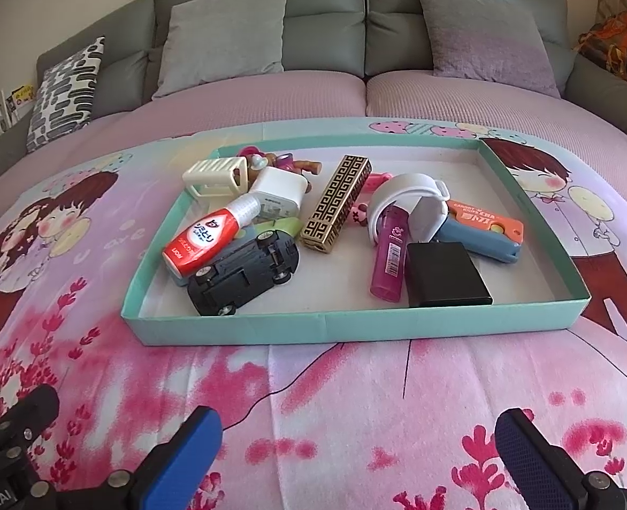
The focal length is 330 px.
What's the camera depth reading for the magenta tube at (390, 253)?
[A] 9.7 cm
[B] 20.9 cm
B
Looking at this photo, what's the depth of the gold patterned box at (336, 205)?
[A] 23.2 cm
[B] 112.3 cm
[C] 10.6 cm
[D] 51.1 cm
A
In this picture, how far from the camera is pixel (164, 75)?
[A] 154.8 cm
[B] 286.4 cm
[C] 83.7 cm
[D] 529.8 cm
C
